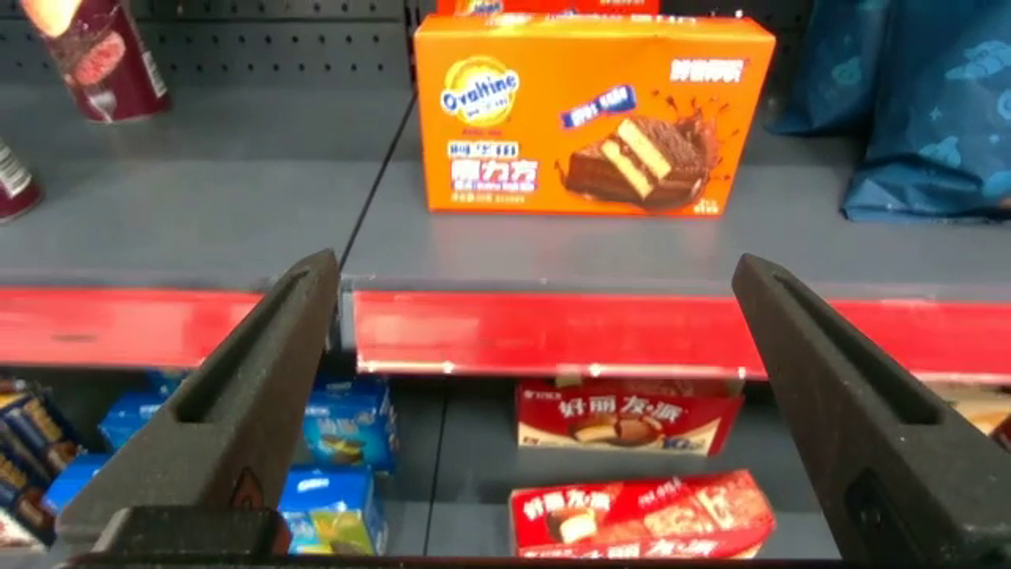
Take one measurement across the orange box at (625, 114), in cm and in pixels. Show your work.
Real size: about 18.0 cm
Endpoints: (421, 111), (751, 117)
Size in pixels = sqrt((751 - 421)^2 + (117 - 111)^2) = 330 px
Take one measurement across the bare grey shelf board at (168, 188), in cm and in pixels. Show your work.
Real size: about 21.8 cm
Endpoints: (43, 188), (372, 188)
Size in pixels = 372 - 43 = 329 px
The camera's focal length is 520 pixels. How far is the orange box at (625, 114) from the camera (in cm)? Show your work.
Distance from the camera = focal length * real size / size in pixels = 520 * 18.0 / 330 = 28.4 cm
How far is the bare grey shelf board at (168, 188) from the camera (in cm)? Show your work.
Distance from the camera = focal length * real size / size in pixels = 520 * 21.8 / 329 = 34.5 cm
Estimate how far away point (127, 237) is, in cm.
29.7
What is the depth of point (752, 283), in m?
0.118
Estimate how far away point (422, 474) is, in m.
0.646
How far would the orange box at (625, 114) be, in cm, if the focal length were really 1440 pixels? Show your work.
Distance from the camera = focal length * real size / size in pixels = 1440 * 18.0 / 330 = 78.5 cm
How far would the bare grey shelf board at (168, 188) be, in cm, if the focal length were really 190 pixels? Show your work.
Distance from the camera = focal length * real size / size in pixels = 190 * 21.8 / 329 = 12.6 cm
